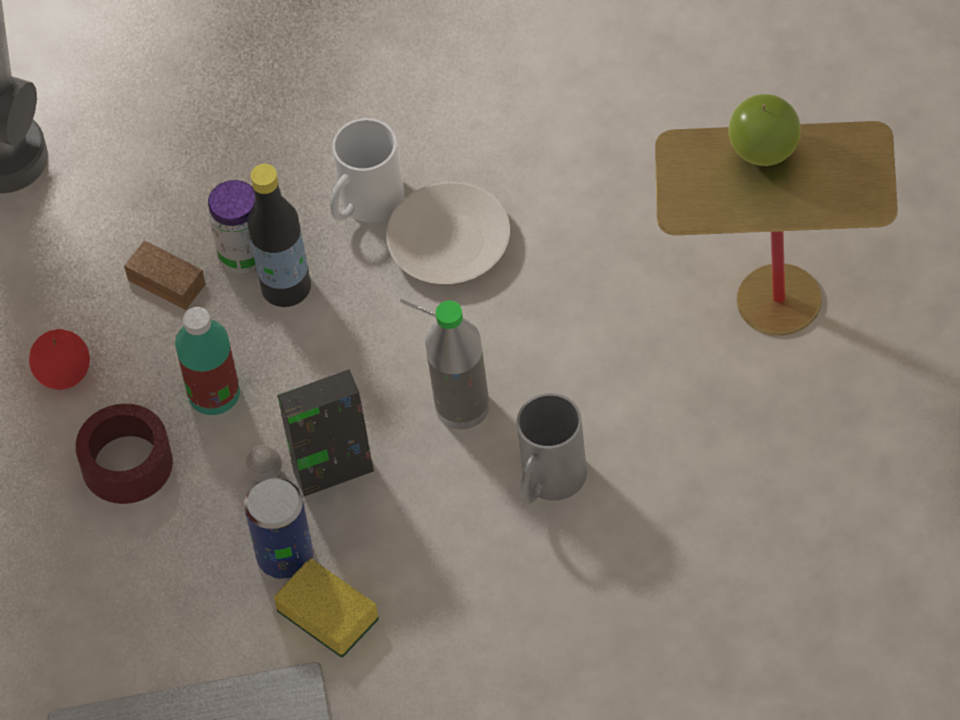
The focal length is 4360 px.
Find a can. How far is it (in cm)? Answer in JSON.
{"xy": [278, 527], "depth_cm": 485.1}
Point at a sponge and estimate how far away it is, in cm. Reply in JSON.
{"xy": [326, 607], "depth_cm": 488.8}
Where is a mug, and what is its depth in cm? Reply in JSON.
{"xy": [366, 171], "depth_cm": 511.9}
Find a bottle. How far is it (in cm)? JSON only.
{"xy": [457, 368], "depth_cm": 493.2}
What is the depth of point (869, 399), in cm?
502.3
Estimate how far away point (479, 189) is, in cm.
519.3
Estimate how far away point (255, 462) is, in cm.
499.2
